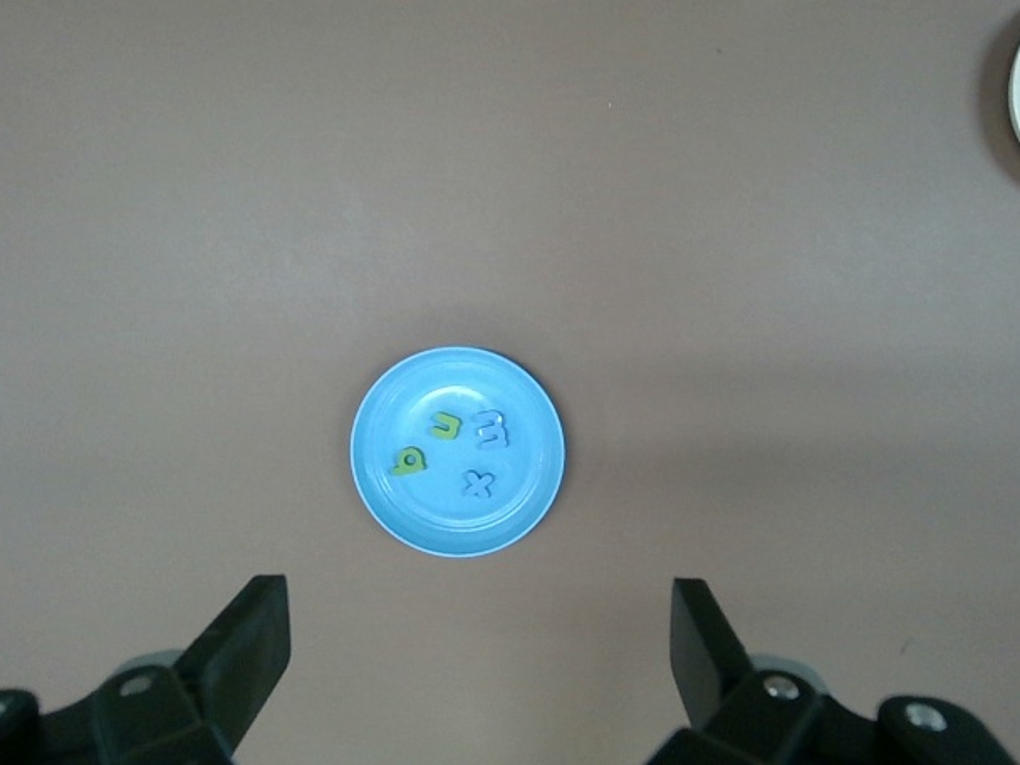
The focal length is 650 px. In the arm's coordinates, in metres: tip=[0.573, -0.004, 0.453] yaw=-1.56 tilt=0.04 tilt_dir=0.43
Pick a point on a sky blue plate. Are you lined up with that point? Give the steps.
Sky blue plate: pixel (519, 383)
Going straight down, the gripper lands at: (517, 408)
Offset right in the picture ≈ 0.002 m
Offset up in the picture ≈ 0.024 m
Picture right, in the arm's axes = (cos(yaw), sin(yaw)) = (cos(-1.56), sin(-1.56)) = (0.011, -1.000)
Picture up, in the arm's axes = (-sin(yaw), cos(yaw)) = (1.000, 0.011)
Move = offset right × picture right + offset up × picture up = 0.002 × (0.011, -1.000) + 0.024 × (1.000, 0.011) = (0.024, -0.002) m
Target = tip + move = (0.573, -0.004) + (0.024, -0.002) = (0.597, -0.006) m
Distance to move = √(0.024² + (-0.002)²) = 0.024 m
Lined up (within 0.02 m)? 0.024 ≥ 0.02, so no
